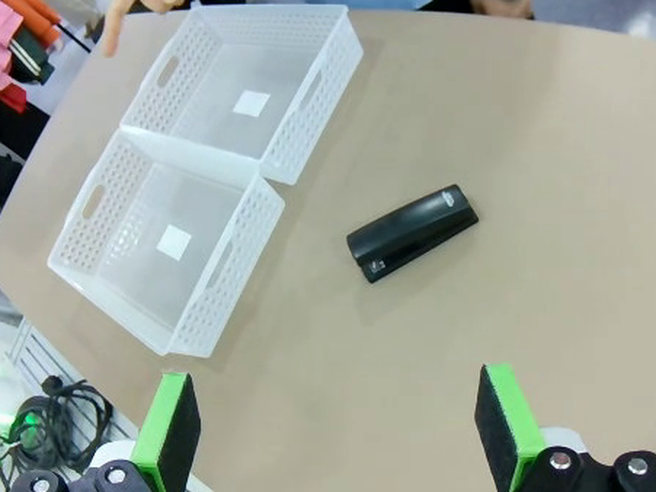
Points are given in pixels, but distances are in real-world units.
how far is it point [634, 16] to point [330, 64] 142 centimeters
What is the depth value of point [419, 402]? 44 centimeters
Camera distance of point [521, 191]? 46 centimeters
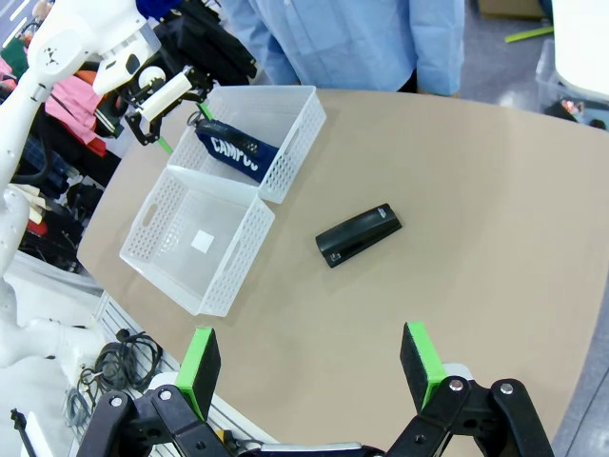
how far is it point [520, 81] to point [133, 87] 177 centimeters
What is the depth value of point [325, 181]? 56 centimeters
Camera distance of point [542, 13]? 138 centimeters
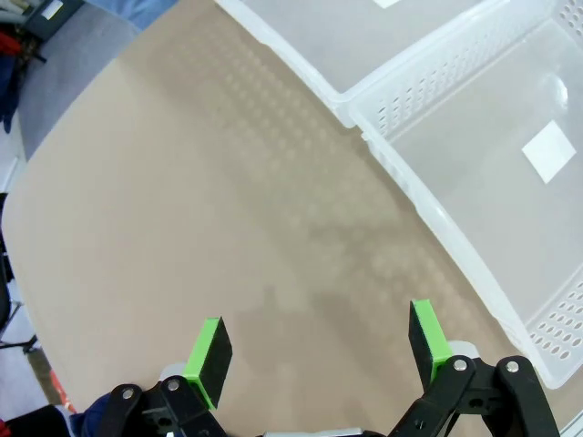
how far is it point [261, 255] to point [67, 237] 23 centimeters
What is the depth value of point [67, 237]? 30 centimeters
Camera distance of point [471, 35]? 18 centimeters
